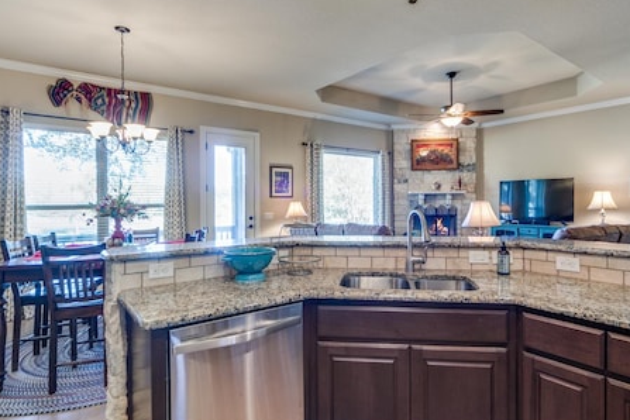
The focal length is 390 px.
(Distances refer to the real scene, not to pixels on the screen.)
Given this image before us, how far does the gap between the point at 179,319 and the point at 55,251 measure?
1729 millimetres

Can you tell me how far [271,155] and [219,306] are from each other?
4.82 m

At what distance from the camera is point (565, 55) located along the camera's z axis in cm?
395

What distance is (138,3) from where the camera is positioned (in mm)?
3107

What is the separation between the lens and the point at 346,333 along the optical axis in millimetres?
1863

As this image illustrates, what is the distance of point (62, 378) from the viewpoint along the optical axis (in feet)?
10.2

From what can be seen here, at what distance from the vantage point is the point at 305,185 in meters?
6.62

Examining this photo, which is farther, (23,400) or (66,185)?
(66,185)

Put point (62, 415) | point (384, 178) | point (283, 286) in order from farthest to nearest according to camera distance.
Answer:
point (384, 178), point (62, 415), point (283, 286)

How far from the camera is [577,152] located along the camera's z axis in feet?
19.7

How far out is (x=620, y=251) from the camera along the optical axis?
71.0 inches

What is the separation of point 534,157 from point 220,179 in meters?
5.34

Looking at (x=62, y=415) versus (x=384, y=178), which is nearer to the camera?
(x=62, y=415)

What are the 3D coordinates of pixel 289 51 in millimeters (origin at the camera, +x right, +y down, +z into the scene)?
(-247, -1643, 4010)

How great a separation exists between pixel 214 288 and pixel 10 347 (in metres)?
2.85

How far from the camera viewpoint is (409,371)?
1809 mm

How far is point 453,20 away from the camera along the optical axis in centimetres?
319

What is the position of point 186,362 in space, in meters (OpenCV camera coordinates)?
(-0.49, 0.59, 1.57)

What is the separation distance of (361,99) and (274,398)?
5.40m

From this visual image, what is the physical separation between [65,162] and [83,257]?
8.14 ft

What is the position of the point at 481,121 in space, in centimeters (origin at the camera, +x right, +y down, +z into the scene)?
(319, -169, 711)

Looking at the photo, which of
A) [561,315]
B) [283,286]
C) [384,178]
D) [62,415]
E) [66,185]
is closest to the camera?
[561,315]

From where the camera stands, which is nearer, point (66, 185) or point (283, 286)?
point (283, 286)
